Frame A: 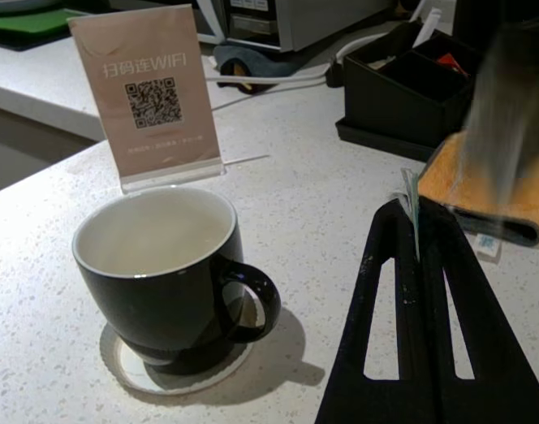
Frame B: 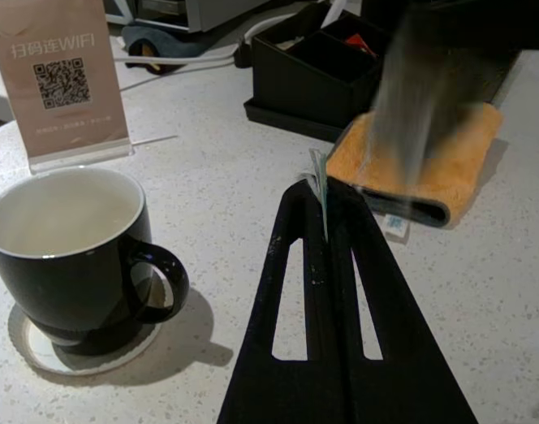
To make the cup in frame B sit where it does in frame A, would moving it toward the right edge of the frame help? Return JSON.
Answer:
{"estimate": "yes"}
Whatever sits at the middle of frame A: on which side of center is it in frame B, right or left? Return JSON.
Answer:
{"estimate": "left"}
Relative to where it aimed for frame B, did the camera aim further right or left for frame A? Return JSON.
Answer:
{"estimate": "left"}
